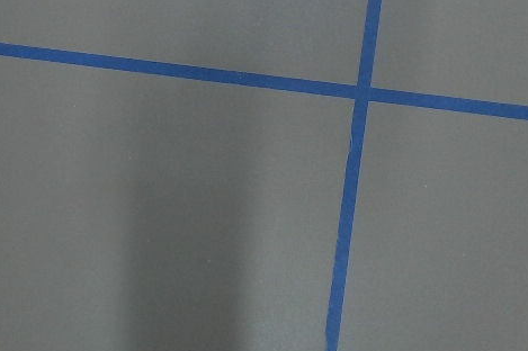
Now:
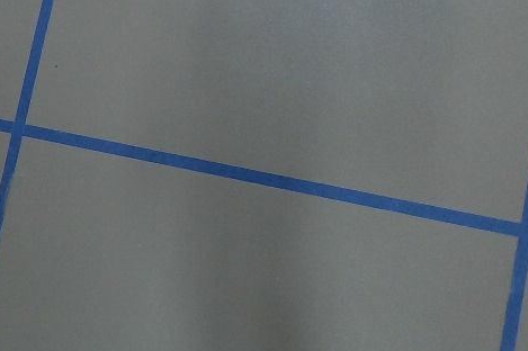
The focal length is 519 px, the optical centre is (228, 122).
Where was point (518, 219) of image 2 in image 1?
[354, 83]
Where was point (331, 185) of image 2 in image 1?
[178, 63]
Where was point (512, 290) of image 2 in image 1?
[352, 150]
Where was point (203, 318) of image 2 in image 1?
[61, 203]
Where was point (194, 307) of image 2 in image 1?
[52, 193]
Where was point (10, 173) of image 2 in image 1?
out of view
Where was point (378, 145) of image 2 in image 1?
[222, 22]
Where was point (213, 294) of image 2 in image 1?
[70, 178]
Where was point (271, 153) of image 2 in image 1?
[120, 37]
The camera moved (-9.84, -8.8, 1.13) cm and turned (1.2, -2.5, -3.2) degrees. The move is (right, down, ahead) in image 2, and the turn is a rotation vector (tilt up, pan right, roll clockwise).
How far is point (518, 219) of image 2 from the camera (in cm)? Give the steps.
Match in image 1: (354, 83)
Lens distortion: small
Corrected for the turn = (354, 83) rotated by (-1.2, 2.5, 3.2) degrees = (380, 101)
Disparity in x = 380 - 518 = -138 px
Pixels from centre = 380 - 228 = 152 px
Depth = (focal length × move right - pixels from centre × move ahead) / disparity = (519 × (-9.84) - 152 × 1.13) / (-138) = (-5106.96 - 171.76) / (-138) = -5278.72 / (-138) = 38.3 cm
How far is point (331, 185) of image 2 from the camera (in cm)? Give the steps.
Match in image 1: (178, 63)
Lens distortion: small
Corrected for the turn = (178, 63) rotated by (-1.2, 2.5, 3.2) degrees = (204, 72)
Disparity in x = 204 - 331 = -127 px
Pixels from centre = 204 - 228 = -24 px
Depth = (focal length × move right - pixels from centre × move ahead) / disparity = (519 × (-9.84) - (-24) × 1.13) / (-127) = (-5106.96 - (-27.12)) / (-127) = -5079.84 / (-127) = 40.0 cm
